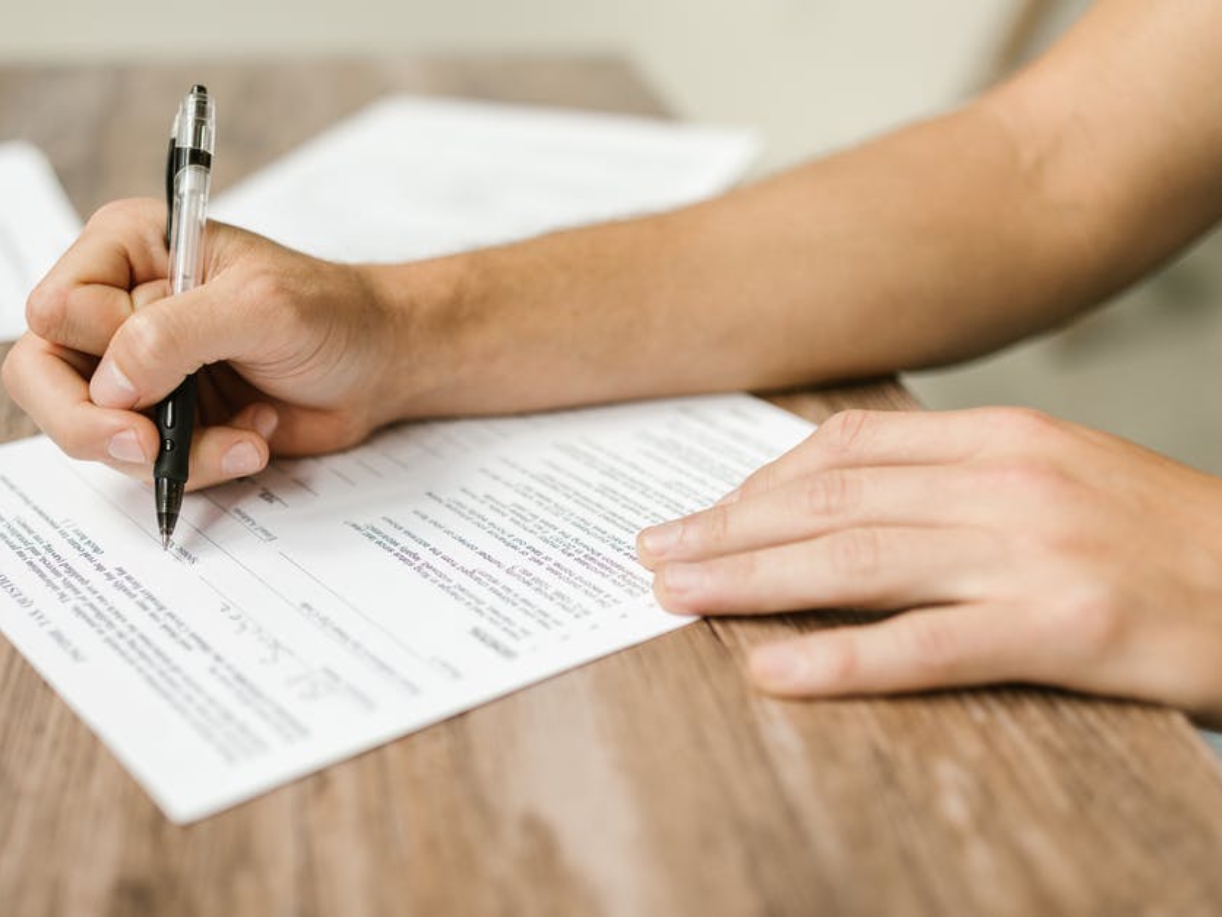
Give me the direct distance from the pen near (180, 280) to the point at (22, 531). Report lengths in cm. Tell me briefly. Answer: I get 8.9 cm.
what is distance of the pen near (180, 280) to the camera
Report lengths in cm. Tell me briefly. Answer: That's 48.8 cm.
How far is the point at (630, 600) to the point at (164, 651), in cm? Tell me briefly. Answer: I'd say 12.6 cm.
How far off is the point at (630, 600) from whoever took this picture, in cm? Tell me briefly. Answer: 44.0 cm from the camera.
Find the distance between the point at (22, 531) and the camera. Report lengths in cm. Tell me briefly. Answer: The camera is 47.1 cm from the point at (22, 531).
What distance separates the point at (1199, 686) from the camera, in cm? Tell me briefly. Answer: About 40.5 cm from the camera.
